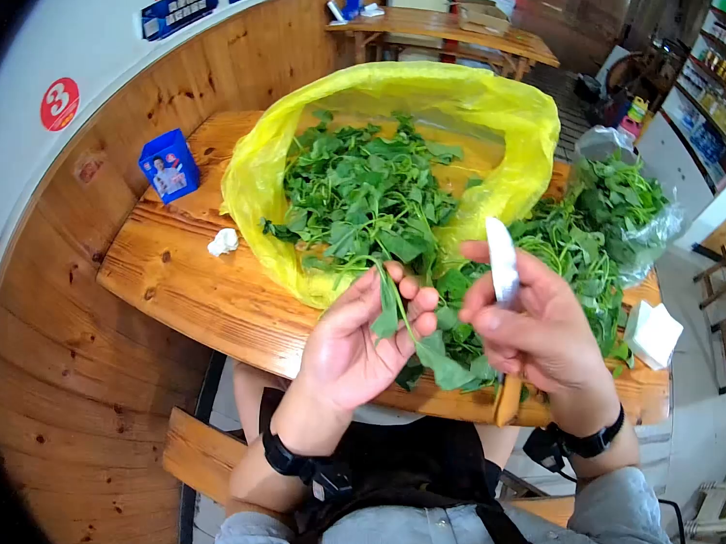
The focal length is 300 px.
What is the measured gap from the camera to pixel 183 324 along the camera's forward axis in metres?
0.42

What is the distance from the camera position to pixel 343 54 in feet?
5.17

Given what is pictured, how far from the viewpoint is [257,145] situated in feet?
1.48

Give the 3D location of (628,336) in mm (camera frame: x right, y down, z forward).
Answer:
(429, 113, 335)

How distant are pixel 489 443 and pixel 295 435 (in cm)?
46.3

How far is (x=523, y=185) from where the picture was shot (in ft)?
1.15

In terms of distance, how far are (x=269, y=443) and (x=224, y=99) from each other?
3.255ft

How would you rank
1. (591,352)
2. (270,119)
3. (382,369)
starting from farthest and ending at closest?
(270,119) > (382,369) > (591,352)

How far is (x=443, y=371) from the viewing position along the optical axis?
19.3 centimetres

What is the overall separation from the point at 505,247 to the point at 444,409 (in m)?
0.24

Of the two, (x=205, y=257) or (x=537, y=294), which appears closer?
(x=537, y=294)

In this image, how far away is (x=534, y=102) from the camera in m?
0.32

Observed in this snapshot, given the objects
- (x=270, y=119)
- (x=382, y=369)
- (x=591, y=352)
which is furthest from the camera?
(x=270, y=119)

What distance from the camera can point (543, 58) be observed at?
933mm

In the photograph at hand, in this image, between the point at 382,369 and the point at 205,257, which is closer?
the point at 382,369

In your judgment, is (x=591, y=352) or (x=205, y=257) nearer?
(x=591, y=352)

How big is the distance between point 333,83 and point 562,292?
17.67 inches

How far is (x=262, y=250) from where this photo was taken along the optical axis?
1.371ft

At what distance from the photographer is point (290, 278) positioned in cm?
41.3

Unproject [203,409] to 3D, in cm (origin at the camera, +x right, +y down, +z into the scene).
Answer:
(-68.6, 56.2, 101.4)

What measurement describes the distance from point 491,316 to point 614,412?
7.33 inches

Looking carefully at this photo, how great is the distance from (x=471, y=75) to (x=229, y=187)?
449mm

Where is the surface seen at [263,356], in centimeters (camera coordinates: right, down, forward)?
(-14.4, 11.8, 39.4)
